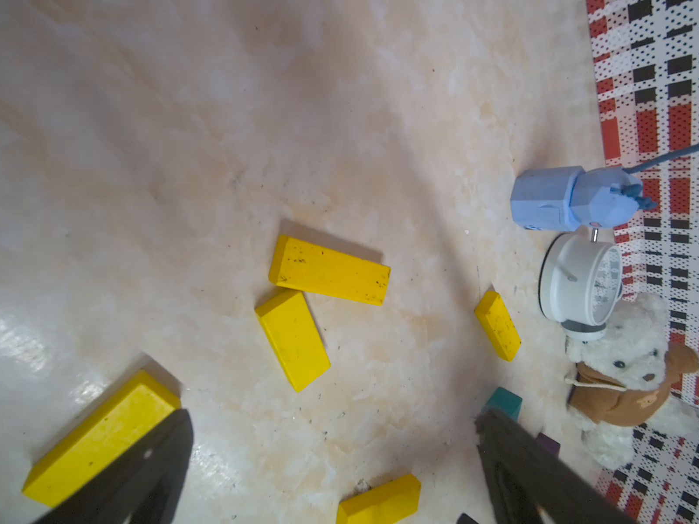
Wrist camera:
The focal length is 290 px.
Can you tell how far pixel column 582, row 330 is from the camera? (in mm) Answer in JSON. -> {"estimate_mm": 413}
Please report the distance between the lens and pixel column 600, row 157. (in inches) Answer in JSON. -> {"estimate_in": 18.2}
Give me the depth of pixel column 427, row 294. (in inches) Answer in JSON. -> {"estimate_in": 11.2}
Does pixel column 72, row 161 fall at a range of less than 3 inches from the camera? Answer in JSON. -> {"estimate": false}
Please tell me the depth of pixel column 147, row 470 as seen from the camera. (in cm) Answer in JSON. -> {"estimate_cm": 7.2}
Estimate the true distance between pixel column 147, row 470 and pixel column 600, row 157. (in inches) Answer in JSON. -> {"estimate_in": 24.0}
